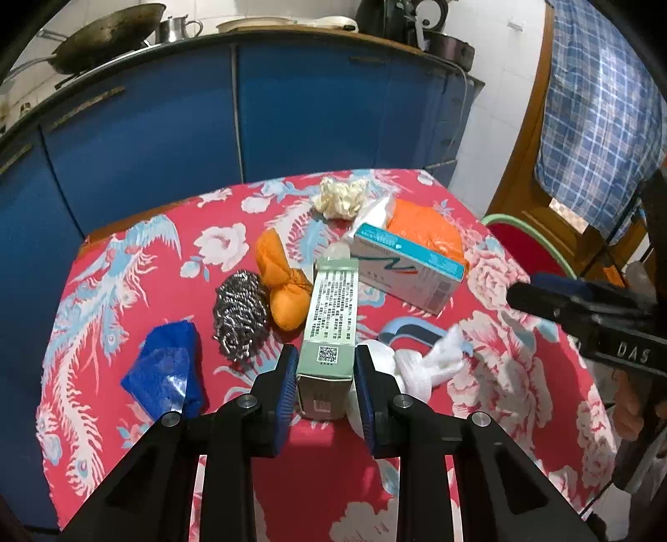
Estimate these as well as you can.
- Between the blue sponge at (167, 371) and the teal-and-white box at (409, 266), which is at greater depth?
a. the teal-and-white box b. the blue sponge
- a
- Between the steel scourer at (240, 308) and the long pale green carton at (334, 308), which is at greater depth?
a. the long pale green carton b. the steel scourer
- b
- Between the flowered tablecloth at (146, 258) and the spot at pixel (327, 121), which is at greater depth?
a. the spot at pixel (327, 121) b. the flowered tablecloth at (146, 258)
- a
